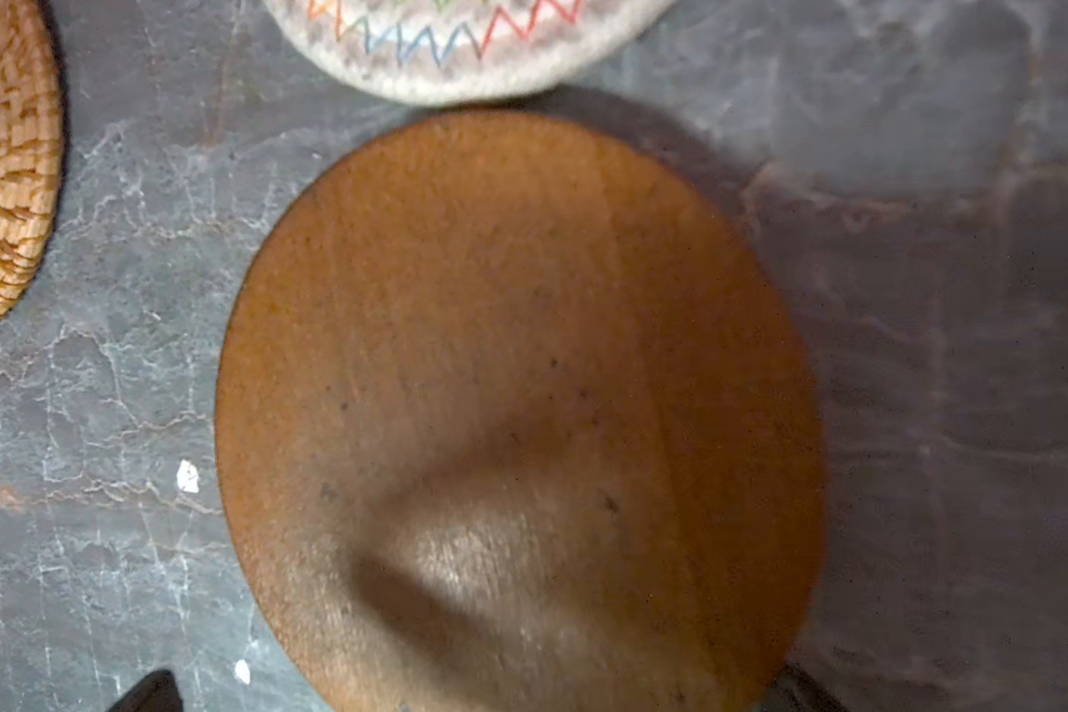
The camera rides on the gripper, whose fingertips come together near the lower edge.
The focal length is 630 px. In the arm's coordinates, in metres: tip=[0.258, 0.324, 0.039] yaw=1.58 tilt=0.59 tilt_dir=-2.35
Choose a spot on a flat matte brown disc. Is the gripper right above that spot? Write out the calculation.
Flat matte brown disc: pixel (518, 450)
Going straight down, the gripper lands at: (492, 661)
Error right in the image ≈ 0.005 m
Error up in the image ≈ 0.035 m
Image right, in the arm's axes = (cos(yaw), sin(yaw)) = (cos(1.58), sin(1.58)) = (-0.009, 1.000)
Image up, in the arm's axes = (-sin(yaw), cos(yaw)) = (-1.000, -0.009)
Move = error right × image right + error up × image up = 0.005 × (-0.009, 1.000) + 0.035 × (-1.000, -0.009) = (-0.035, 0.005) m
Target = tip + move = (0.258, 0.324) + (-0.035, 0.005) = (0.223, 0.329) m
Length of the move = √((-0.035)² + 0.005²) = 0.035 m
Lined up (within 0.02 m)? 0.035 ≥ 0.02, so no
